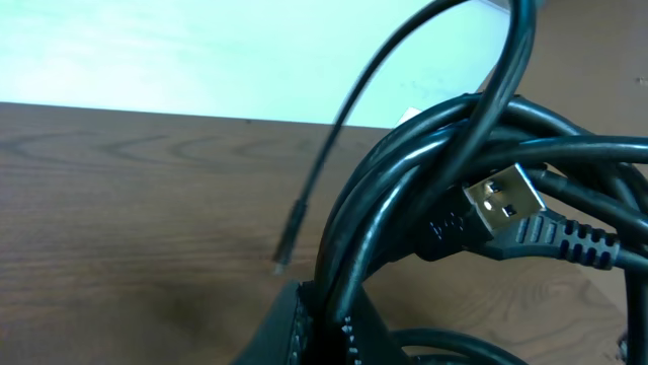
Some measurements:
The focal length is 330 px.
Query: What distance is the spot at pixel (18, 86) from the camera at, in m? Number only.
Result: 0.47
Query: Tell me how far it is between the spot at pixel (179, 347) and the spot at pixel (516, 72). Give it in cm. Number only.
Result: 38
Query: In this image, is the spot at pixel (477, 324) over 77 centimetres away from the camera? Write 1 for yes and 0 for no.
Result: 0
